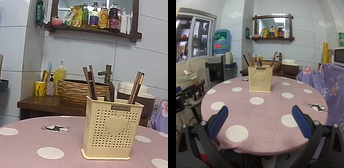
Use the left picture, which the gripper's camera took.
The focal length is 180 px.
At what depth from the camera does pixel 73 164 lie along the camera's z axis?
40.4 cm

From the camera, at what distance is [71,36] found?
1491 mm

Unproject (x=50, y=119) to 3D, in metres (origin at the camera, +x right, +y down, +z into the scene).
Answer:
(-0.143, 0.150, 0.770)

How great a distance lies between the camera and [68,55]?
1.501 metres

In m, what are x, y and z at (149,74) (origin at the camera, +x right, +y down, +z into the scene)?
(0.546, -0.096, 1.482)

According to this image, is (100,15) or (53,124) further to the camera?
(100,15)

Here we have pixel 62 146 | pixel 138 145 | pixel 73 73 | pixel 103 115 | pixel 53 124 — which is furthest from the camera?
pixel 73 73

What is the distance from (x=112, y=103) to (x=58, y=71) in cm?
104.5

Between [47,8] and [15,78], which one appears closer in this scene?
[15,78]

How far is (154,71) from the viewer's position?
4.847ft

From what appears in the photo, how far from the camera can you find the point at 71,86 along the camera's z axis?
1091 mm

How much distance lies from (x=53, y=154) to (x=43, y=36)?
1.223 metres

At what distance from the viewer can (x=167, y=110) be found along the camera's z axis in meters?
1.026

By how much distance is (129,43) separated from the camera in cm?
147.3

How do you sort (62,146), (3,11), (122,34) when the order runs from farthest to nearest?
(122,34)
(3,11)
(62,146)

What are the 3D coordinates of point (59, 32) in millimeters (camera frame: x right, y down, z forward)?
(-195, -436, 1494)

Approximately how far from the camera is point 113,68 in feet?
4.892

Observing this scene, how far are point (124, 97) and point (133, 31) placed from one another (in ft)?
2.216

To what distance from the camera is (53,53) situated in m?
1.506

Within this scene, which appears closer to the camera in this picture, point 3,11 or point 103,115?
point 103,115

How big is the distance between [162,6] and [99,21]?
2.044 feet

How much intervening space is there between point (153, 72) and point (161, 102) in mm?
449

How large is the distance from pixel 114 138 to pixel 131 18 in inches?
48.70
